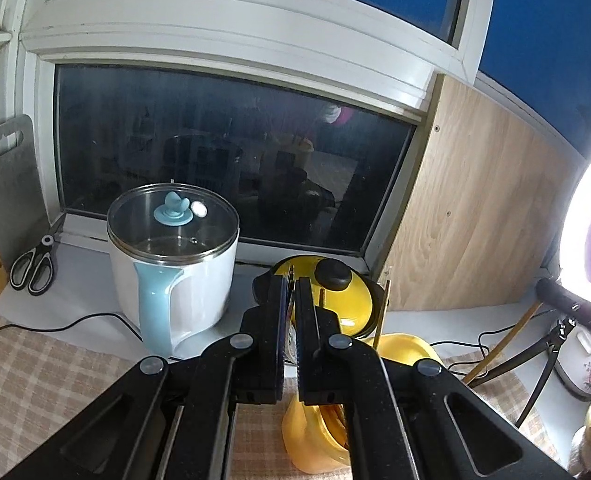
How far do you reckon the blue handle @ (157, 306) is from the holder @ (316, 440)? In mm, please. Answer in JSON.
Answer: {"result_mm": 187}
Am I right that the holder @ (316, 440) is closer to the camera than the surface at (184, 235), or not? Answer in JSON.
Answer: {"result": true}
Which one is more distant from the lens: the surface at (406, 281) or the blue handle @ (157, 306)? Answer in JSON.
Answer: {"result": "surface at (406, 281)"}
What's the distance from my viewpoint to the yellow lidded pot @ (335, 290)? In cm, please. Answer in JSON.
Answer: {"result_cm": 36.5}
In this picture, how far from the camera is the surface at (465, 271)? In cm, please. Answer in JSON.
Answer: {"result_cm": 50.6}
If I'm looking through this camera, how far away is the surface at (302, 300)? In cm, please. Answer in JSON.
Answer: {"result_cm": 10.4}
